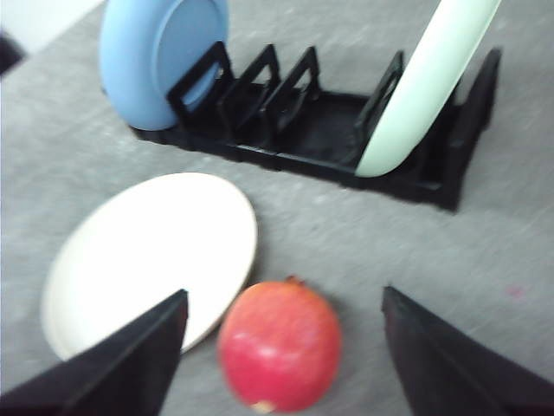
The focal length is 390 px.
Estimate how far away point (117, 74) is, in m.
0.36
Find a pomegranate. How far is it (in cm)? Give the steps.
Position in the image: (279, 346)
Opposite edges: (218, 356), (341, 336)
Size in the image = √((341 - 218)² + (356 - 336)²) = 125 px
Real size ≈ 7.7 cm
Depth = focal length · real size / size in the image = 390 · 7.7 / 125 = 24.0 cm
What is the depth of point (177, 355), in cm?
11.3
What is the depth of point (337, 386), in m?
0.27
